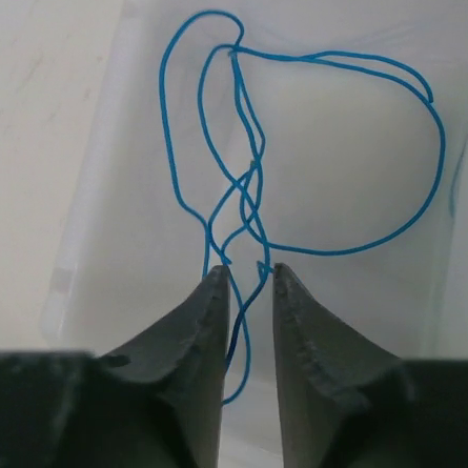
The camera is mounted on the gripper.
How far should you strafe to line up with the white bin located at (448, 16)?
8.1 cm right
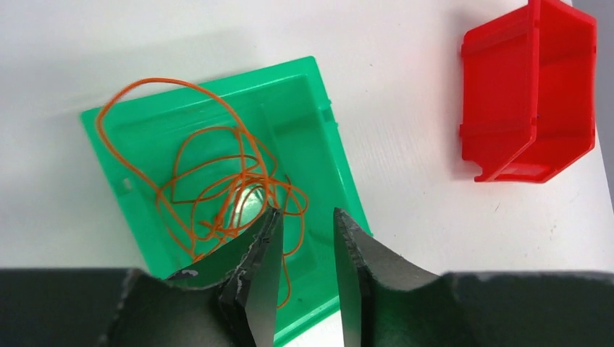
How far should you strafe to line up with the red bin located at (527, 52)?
19.8 cm right
